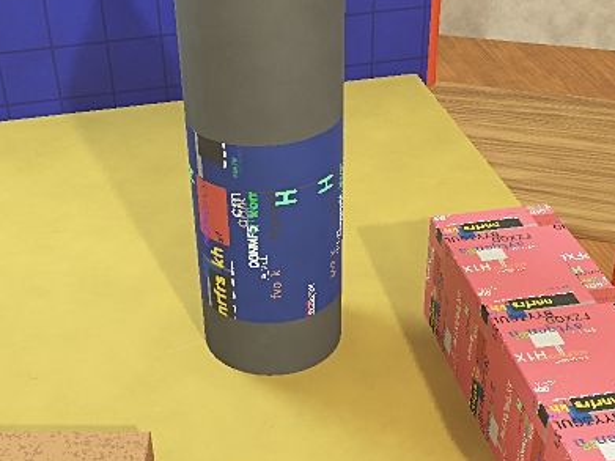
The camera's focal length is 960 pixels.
Give an estimate of the distance between the bottle located at x=263, y=107 and the surface at x=254, y=233. Report lengths in cm.

8 cm

From where this photo was taken, how far away is the surface at x=461, y=356 (cm)?

56 cm

distance from camera to the bottle located at x=263, y=107 (cm)?

49 cm

What's the depth of the box located at x=562, y=386 in this frame (cm)?

46 cm

how far away is the surface at x=254, y=233 from the camera in this shot
Report lengths in cm.

53 cm

Depth check: which is nearer the camera, the surface at x=313, y=334 or the surface at x=422, y=254?

the surface at x=313, y=334

